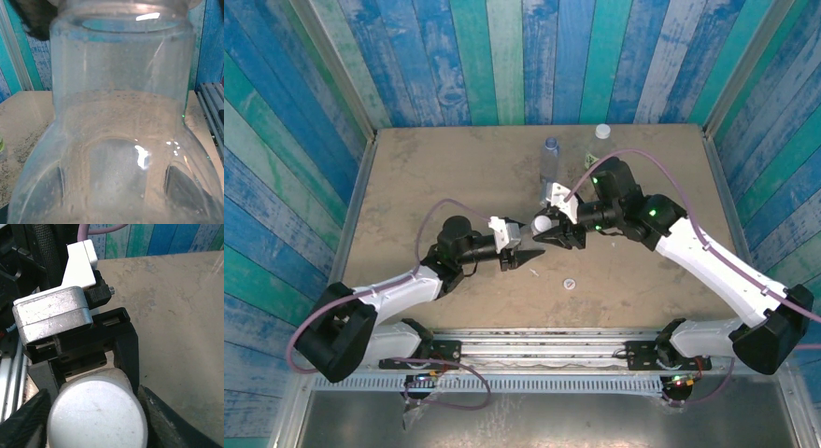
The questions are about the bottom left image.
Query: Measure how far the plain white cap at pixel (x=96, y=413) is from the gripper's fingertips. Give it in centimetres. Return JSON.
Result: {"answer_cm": 2.6}
